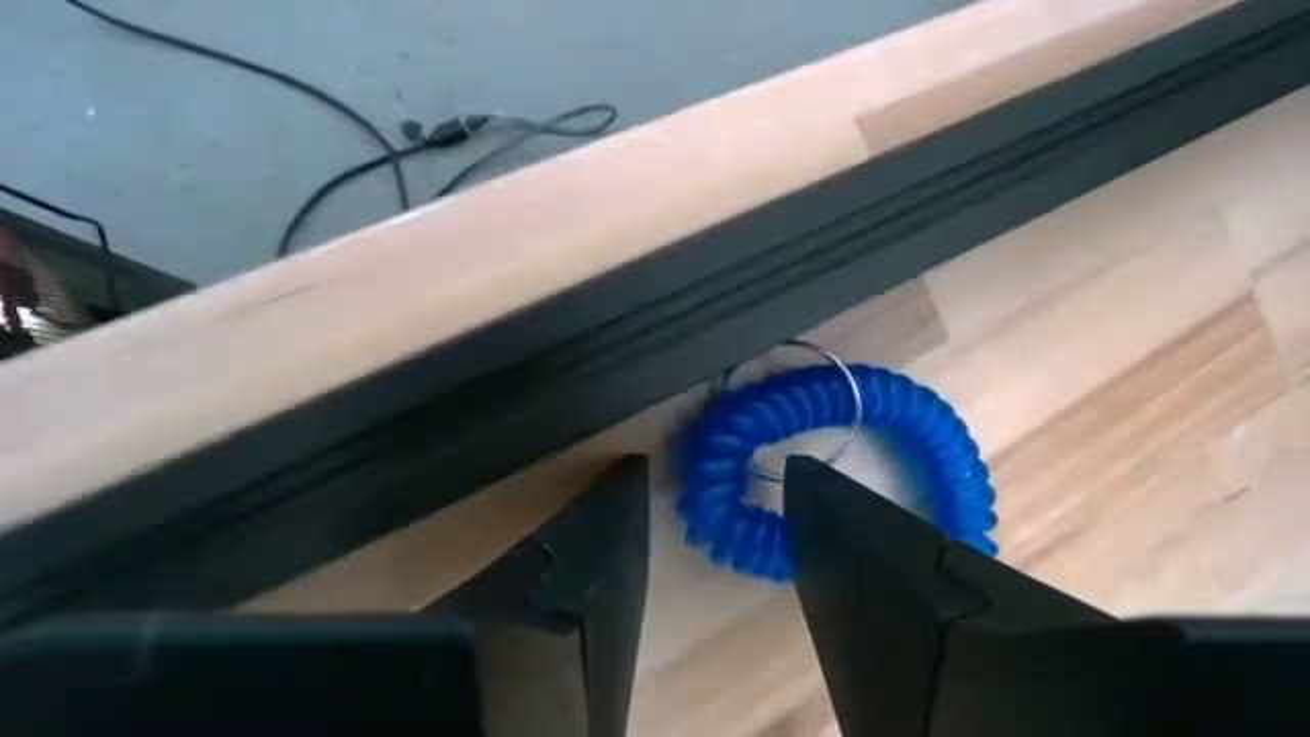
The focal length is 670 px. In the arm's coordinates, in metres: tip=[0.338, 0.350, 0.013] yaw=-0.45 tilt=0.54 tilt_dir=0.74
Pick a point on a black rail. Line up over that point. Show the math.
Black rail: at (615, 349)
Spot straight below the gripper: (721, 489)
Error right in the picture ≈ -0.021 m
Error up in the picture ≈ 0.020 m
Picture right, in the arm's axes = (cos(yaw), sin(yaw)) = (cos(-0.45), sin(-0.45)) = (0.900, -0.435)
Picture up, in the arm's axes = (-sin(yaw), cos(yaw)) = (0.435, 0.900)
Move = error right * picture right + error up * picture up = -0.021 * (0.900, -0.435) + 0.020 * (0.435, 0.900) = (-0.010, 0.027) m
Goal = tip + move = (0.338, 0.350) + (-0.010, 0.027) = (0.328, 0.377) m
Length of the move = sqrt((-0.010)^2 + 0.027^2) = 0.029 m
Lined up before the move (within 0.02 m)? 0.029 >= 0.02, so no
